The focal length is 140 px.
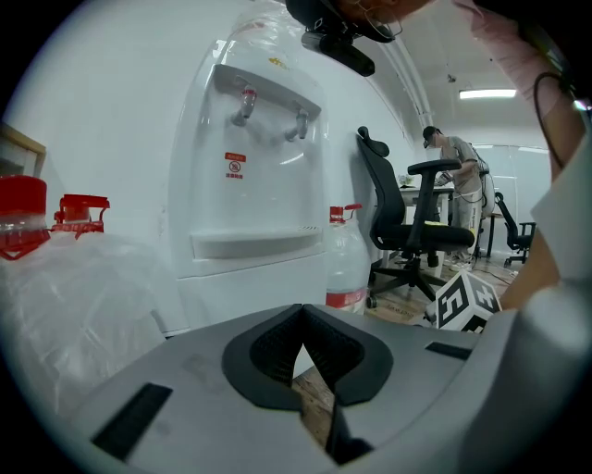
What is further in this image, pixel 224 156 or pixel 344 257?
pixel 344 257

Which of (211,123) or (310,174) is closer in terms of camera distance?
(211,123)

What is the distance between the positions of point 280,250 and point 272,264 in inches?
1.05

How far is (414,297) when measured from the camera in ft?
2.183

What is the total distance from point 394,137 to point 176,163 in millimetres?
2286

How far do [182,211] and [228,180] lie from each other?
8.2cm

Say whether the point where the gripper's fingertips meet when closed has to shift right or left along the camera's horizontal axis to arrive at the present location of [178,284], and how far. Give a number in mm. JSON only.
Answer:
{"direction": "left", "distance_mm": 162}

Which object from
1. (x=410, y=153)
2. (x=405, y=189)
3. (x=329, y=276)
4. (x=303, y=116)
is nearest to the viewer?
(x=303, y=116)

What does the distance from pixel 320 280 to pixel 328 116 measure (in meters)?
0.876

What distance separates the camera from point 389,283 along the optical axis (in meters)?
0.702

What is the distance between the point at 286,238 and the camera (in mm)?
212

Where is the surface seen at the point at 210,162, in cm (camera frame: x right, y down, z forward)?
(-12.8, -10.7, 16.8)

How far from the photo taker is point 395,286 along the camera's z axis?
27.29 inches

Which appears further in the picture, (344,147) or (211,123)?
(344,147)

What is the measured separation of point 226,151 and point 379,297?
0.934m

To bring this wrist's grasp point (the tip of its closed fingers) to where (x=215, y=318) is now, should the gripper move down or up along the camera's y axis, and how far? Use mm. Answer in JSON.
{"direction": "down", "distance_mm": 68}

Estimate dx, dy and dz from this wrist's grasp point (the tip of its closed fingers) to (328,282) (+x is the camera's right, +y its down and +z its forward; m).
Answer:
(0.078, 0.081, 0.283)

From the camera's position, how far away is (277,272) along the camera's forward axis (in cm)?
23.0

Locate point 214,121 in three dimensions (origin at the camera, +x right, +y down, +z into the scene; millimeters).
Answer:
(-127, -173, 156)

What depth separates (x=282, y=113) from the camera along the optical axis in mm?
223

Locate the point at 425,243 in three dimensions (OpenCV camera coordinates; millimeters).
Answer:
(552, 27, 494)

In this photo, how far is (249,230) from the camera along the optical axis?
215mm

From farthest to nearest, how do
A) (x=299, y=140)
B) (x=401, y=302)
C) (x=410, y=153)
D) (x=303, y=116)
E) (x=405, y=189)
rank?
(x=410, y=153) > (x=405, y=189) > (x=401, y=302) > (x=299, y=140) > (x=303, y=116)

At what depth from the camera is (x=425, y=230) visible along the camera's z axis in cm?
48.6

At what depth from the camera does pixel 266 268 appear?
217 millimetres

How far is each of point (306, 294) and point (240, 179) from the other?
0.252m

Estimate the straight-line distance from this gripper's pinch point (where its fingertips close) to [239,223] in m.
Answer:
0.158
